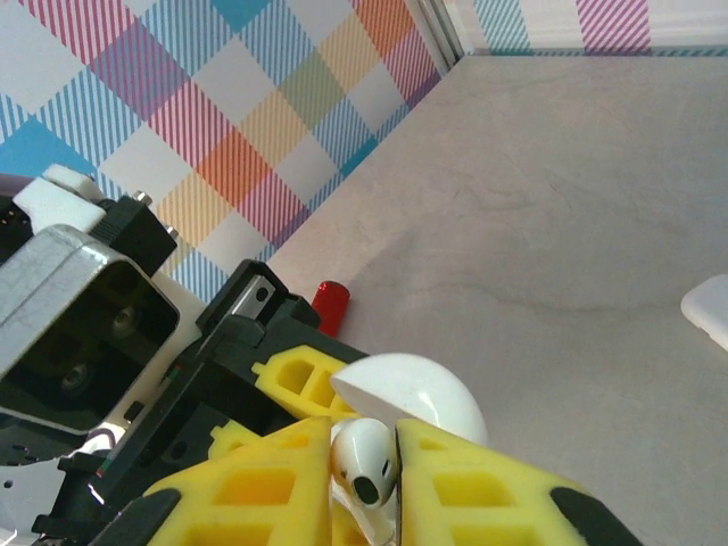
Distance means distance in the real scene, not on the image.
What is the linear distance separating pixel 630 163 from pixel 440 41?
45.8 centimetres

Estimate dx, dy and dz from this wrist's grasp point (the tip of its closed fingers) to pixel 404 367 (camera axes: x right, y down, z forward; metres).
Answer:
(0.010, -0.012, 0.015)

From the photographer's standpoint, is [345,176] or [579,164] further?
[345,176]

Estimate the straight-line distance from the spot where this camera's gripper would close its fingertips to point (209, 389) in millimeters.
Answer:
78

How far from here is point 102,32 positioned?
537 mm

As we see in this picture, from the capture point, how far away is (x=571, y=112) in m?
0.537

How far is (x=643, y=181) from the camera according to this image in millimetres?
427

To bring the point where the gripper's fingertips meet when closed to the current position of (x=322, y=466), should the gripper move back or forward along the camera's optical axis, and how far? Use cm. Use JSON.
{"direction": "back", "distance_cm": 2.3}

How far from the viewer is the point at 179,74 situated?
597 millimetres

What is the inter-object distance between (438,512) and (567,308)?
37.8 centimetres

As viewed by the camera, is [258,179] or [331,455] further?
[258,179]

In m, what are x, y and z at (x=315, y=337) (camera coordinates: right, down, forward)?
(-0.014, 0.021, 0.148)

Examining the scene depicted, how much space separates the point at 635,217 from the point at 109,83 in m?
0.619

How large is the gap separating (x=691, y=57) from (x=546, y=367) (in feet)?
1.300

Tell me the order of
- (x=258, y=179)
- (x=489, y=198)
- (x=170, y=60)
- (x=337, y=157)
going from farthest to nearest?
(x=337, y=157) → (x=258, y=179) → (x=170, y=60) → (x=489, y=198)

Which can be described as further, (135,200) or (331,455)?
(135,200)

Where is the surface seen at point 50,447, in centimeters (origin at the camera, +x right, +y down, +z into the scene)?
(-12.0, 6.7, 17.2)

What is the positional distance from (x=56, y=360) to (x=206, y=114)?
60.5 centimetres

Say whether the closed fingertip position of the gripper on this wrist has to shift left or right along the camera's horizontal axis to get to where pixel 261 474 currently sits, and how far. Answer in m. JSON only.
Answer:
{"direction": "left", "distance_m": 0.017}

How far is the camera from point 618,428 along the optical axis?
1.048 feet

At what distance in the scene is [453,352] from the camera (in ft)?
1.408

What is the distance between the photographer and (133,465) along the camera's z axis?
0.135 m

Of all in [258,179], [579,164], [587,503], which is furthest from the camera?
[258,179]

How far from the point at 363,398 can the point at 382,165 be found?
0.610 meters

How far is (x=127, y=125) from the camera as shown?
0.587 meters

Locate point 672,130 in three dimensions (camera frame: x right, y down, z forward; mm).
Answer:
(315, -145, 443)

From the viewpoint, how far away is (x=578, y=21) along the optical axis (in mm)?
579
